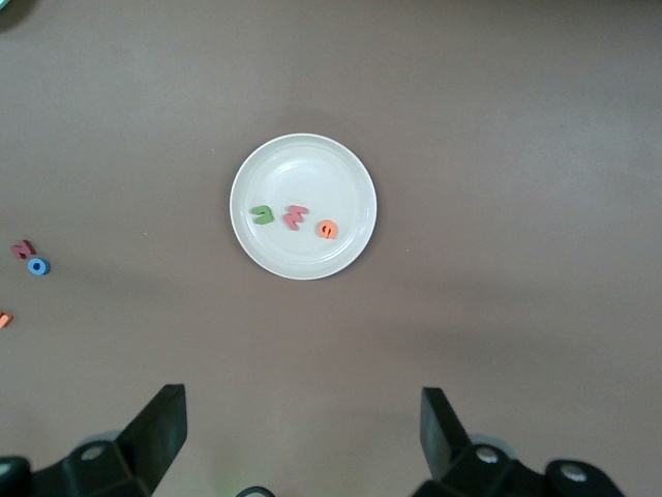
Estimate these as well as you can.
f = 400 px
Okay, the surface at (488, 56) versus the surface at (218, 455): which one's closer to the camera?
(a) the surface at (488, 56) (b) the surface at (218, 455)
a

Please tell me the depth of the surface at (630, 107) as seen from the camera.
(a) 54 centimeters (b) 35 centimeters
a

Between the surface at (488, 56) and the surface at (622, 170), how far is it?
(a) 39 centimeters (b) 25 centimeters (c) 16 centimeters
b

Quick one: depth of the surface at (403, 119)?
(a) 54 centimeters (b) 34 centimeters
a

